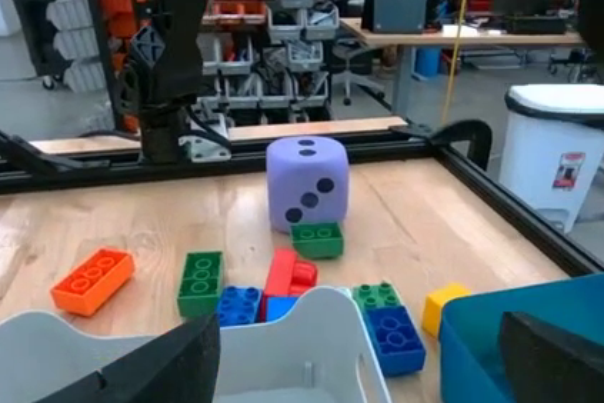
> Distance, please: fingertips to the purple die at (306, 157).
I estimate 349 millimetres.
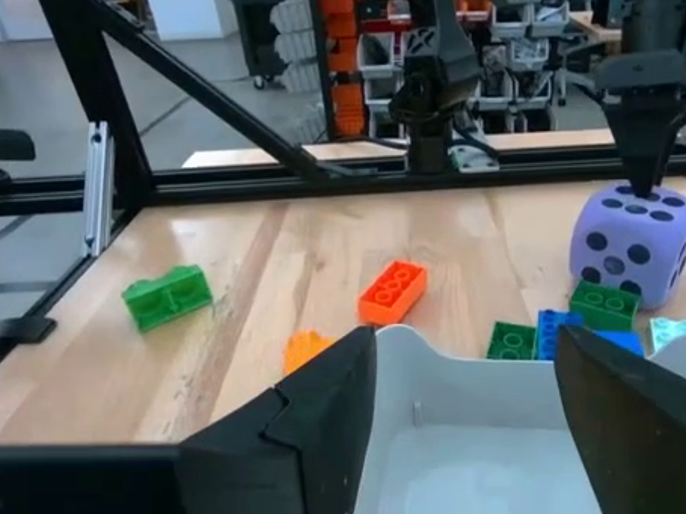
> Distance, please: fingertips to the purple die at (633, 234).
I estimate 299 millimetres.
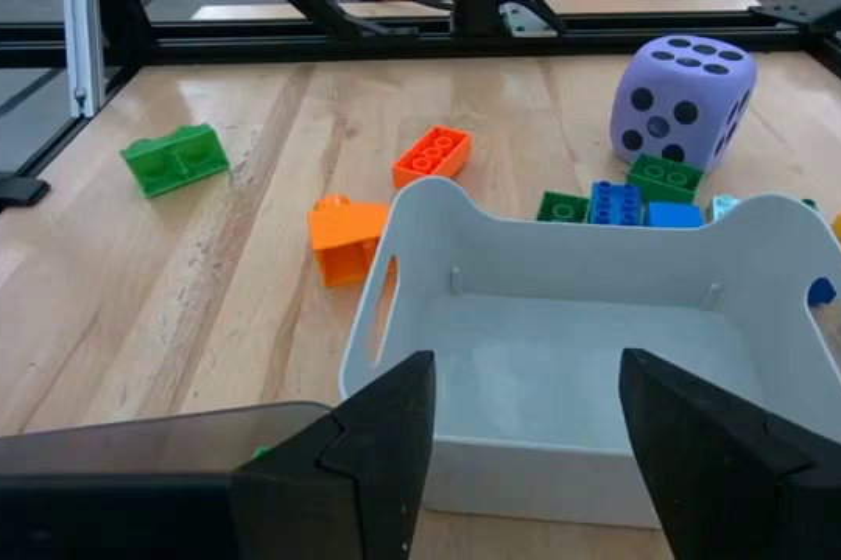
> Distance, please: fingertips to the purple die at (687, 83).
I estimate 298 millimetres.
